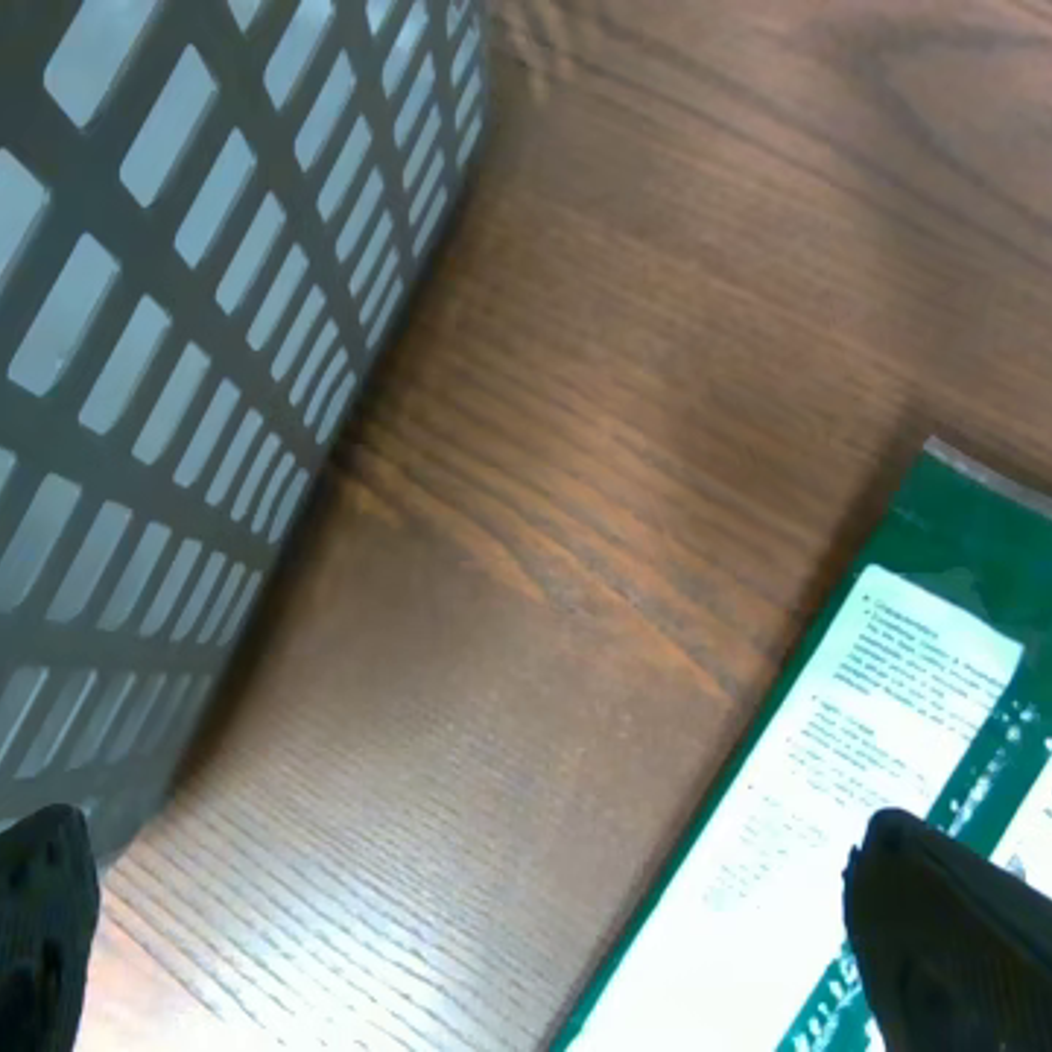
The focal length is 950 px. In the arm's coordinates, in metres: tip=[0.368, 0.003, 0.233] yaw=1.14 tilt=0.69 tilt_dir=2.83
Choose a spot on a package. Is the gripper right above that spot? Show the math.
Package: at (1030, 691)
Going straight down, the gripper lands at: (527, 784)
Gap right in the image: about 0.151 m
Gap up in the image: about 0.029 m
Image right, in the arm's axes = (cos(yaw), sin(yaw)) = (cos(1.14), sin(1.14)) = (0.418, 0.909)
Image up, in the arm's axes = (-sin(yaw), cos(yaw)) = (-0.909, 0.418)
Move = gap right * image right + gap up * image up = 0.151 * (0.418, 0.909) + 0.029 * (-0.909, 0.418) = (0.037, 0.149) m
Target = tip + move = (0.368, 0.003) + (0.037, 0.149) = (0.405, 0.152) m
Length of the move = sqrt(0.037^2 + 0.149^2) = 0.154 m
Lined up (within 0.02 m)? 0.154 >= 0.02, so no
